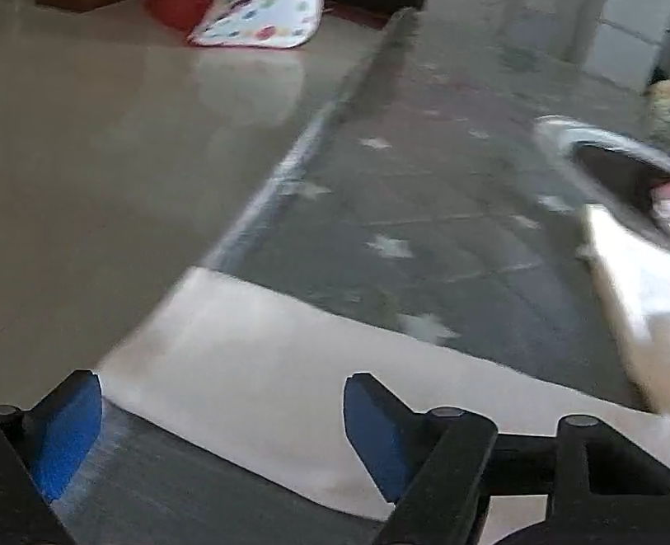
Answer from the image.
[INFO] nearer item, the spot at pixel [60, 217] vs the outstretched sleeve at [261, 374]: The outstretched sleeve at [261, 374].
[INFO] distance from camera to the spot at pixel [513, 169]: 0.46 meters.
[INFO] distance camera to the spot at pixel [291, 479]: 0.18 meters.
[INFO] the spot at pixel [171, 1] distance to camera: 3.06 meters.
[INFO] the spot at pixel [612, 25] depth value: 3.49 meters.
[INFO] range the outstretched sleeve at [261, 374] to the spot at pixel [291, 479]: 0.04 meters.
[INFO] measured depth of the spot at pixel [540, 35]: 3.85 meters.
